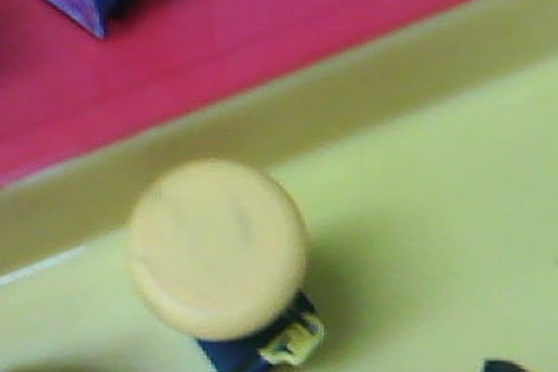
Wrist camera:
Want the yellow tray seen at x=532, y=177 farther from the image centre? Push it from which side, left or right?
left
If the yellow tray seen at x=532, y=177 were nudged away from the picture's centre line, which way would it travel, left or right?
right
